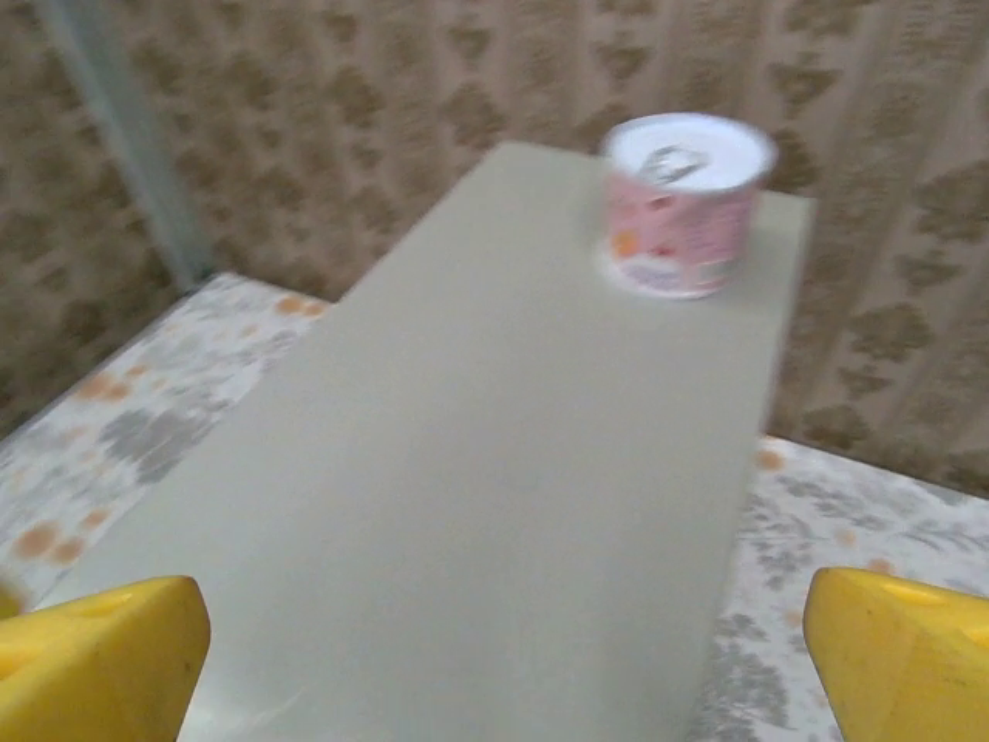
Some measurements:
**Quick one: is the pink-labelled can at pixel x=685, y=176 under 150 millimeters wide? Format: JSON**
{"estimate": true}

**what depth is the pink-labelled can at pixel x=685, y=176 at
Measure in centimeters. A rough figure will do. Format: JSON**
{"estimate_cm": 27}

